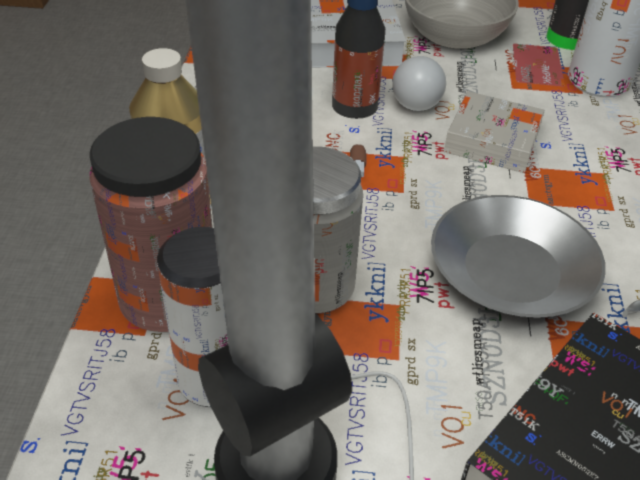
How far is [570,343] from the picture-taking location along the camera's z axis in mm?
567

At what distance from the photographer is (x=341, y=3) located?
927 mm

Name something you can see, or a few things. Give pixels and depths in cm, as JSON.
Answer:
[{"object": "bowl", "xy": [461, 15], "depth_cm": 96.4}, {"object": "card", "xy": [537, 65], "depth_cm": 89.7}]

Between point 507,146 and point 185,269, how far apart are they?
397 mm

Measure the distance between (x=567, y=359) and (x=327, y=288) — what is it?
0.603 ft

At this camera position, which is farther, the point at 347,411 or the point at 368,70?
the point at 368,70

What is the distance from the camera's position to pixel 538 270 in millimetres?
652

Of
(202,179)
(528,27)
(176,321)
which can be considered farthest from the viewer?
(528,27)

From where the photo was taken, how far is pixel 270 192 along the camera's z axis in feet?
1.04

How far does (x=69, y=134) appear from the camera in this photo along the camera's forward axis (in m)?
1.85

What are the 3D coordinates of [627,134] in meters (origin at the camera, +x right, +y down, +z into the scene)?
(0.323, -0.111, 0.805)

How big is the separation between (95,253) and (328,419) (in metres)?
1.12

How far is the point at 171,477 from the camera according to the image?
510mm

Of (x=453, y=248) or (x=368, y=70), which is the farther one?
(x=368, y=70)

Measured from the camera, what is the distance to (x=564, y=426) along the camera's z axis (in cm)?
51.6

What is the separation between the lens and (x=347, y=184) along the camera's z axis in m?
0.54

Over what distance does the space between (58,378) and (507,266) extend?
1.222 ft

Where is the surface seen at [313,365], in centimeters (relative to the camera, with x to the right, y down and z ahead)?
(-0.3, 6.7, 41.1)
